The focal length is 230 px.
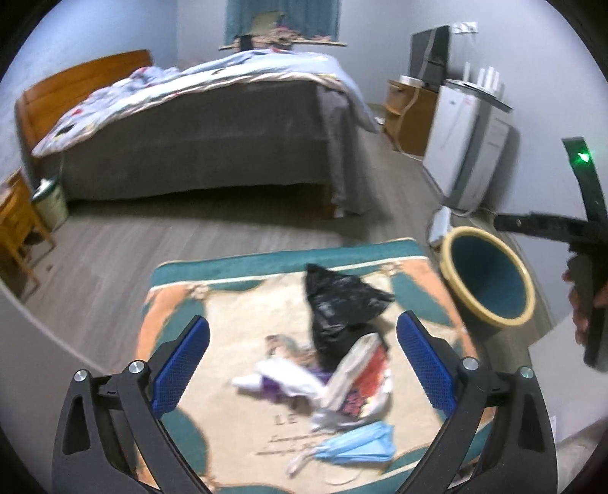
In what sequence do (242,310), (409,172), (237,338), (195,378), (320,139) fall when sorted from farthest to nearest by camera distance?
(409,172) → (320,139) → (242,310) → (237,338) → (195,378)

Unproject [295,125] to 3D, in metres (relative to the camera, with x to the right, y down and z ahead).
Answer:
(-0.025, -0.375, 0.626)

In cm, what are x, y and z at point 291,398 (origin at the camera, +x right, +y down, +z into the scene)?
(-1.6, 18.3, 24.9)

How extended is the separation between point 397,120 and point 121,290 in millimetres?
1779

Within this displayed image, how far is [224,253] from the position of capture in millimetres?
722

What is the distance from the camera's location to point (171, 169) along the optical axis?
75.1cm

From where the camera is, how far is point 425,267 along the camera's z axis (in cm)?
39.0

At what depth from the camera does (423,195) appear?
1.03 meters

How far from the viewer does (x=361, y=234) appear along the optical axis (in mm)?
808

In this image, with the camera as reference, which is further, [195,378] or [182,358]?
[195,378]

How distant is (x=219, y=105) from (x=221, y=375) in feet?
2.41

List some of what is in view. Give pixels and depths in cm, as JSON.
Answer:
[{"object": "blue face mask", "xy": [357, 444], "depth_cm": 18.6}, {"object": "black plastic bag", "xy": [338, 304], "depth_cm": 29.1}, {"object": "rug", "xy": [228, 402], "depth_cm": 23.8}, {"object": "crumpled wrapper", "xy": [357, 383], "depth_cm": 22.5}]

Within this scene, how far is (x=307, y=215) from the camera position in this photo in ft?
2.85

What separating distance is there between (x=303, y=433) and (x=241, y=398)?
0.291 ft

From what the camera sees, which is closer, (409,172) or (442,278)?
(442,278)

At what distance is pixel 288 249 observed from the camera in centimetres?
74.3

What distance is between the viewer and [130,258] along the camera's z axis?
26.94 inches

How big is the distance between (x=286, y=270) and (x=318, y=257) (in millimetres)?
59
